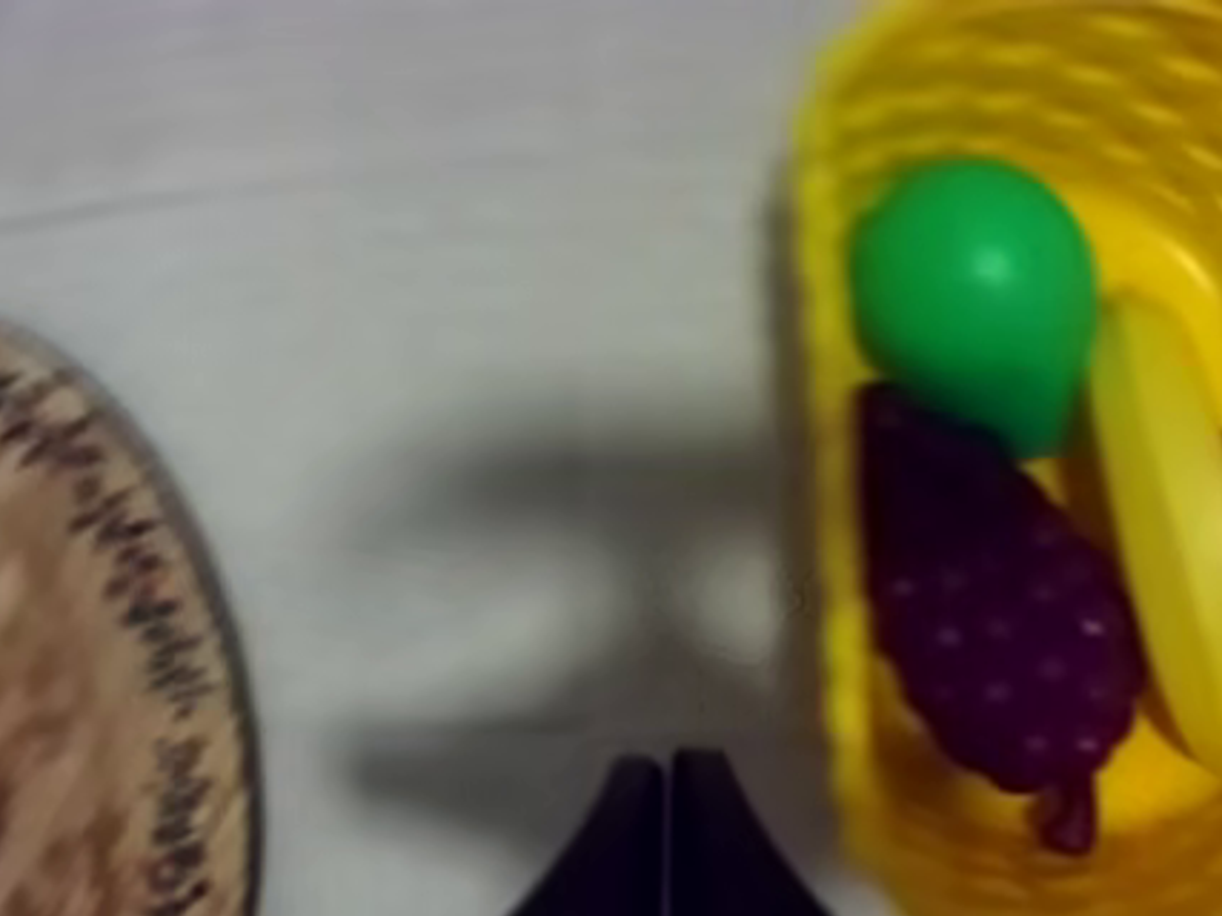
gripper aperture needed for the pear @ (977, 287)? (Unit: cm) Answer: 6.7 centimeters.
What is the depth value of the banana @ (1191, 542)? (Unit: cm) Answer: 25.3 centimeters.
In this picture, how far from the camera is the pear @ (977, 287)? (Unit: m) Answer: 0.257 meters.
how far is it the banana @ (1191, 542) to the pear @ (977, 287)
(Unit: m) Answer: 0.081 meters.
